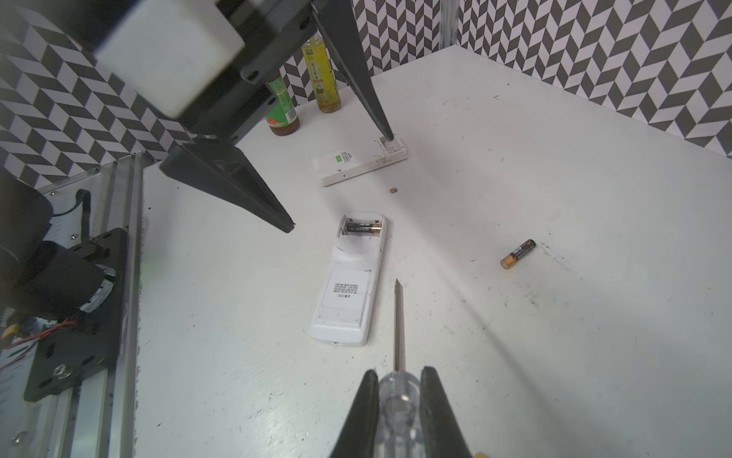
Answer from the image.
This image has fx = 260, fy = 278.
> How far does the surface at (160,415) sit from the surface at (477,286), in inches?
~12.2 in
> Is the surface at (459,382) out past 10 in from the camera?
Nope
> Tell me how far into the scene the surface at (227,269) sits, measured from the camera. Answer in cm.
~30.7 cm
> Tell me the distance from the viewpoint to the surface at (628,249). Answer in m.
~0.270 m
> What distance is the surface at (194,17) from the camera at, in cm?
~7.1 cm
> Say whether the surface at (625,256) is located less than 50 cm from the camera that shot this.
Yep
